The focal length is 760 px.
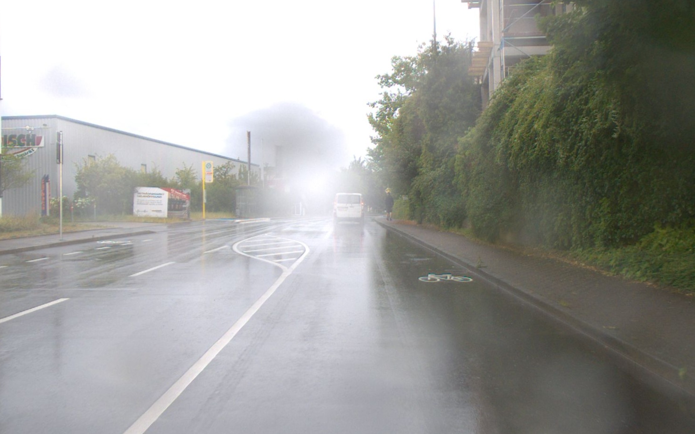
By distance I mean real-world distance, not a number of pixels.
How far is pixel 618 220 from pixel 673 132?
1.90 meters

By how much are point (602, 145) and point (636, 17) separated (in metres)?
4.49

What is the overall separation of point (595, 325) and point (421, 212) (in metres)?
30.8

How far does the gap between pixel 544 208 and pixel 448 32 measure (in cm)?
1781

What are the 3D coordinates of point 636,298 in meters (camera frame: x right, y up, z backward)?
(3.84, -1.03, -9.89)

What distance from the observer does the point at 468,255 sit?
17.4 meters

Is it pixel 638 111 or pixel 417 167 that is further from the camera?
pixel 417 167

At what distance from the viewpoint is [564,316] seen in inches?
372

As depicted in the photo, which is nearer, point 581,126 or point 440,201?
point 581,126

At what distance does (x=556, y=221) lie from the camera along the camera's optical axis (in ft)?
54.6

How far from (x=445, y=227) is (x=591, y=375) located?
16186 mm

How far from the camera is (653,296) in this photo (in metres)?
9.84

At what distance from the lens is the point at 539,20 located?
1138 cm

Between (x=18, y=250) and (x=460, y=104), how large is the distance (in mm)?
18922

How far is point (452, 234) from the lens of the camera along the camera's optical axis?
86.0 ft

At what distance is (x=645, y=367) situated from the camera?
22.3 feet

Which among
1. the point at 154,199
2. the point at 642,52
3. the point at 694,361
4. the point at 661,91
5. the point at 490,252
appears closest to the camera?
the point at 694,361

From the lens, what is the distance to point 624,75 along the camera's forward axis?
33.0ft

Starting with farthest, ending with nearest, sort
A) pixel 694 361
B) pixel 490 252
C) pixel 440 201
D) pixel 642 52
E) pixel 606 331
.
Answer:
pixel 440 201 > pixel 490 252 > pixel 642 52 > pixel 606 331 > pixel 694 361

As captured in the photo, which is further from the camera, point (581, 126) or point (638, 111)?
point (581, 126)

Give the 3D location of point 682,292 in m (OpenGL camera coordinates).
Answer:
(4.54, -0.97, -10.05)

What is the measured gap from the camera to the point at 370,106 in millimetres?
58533

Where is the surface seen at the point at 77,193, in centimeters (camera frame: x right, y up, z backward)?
(-1576, 135, -4551)
